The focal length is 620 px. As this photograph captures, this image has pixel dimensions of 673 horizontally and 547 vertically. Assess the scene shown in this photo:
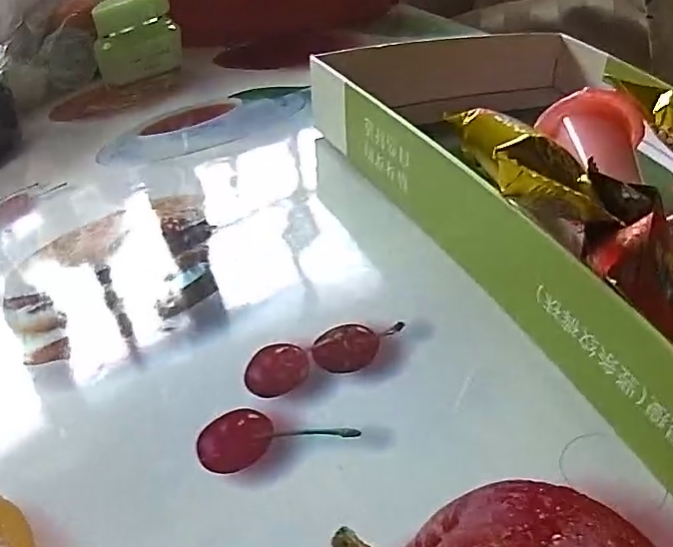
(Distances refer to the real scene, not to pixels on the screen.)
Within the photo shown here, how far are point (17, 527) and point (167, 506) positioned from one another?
0.04 metres

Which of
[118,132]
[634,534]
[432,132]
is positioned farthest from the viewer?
[118,132]

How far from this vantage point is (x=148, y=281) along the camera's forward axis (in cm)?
20.8

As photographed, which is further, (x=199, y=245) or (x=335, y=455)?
(x=199, y=245)

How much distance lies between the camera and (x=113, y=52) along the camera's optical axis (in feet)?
1.18

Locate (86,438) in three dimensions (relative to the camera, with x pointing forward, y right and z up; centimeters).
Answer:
(15.5, -7.0, -4.1)

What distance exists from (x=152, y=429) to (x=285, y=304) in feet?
0.19

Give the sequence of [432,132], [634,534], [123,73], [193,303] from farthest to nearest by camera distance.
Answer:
1. [123,73]
2. [432,132]
3. [193,303]
4. [634,534]

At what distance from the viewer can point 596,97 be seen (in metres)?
0.22

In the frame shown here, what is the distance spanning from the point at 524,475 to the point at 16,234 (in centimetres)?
22.9

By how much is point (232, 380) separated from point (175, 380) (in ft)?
0.06

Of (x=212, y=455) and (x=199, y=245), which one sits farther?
(x=199, y=245)

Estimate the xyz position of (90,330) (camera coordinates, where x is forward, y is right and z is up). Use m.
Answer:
(0.191, -0.081, -0.015)

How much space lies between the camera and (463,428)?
15.0 centimetres

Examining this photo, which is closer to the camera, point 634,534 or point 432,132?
point 634,534

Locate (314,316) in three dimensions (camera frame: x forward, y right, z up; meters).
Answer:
(0.187, -0.007, -0.013)

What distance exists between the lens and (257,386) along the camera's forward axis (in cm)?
16.6

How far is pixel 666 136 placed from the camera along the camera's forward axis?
20.2 centimetres

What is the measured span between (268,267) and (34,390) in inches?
3.40

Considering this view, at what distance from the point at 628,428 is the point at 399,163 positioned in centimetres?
12.3

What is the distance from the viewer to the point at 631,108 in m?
0.22

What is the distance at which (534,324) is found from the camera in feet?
0.56

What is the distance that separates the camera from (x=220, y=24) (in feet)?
1.41
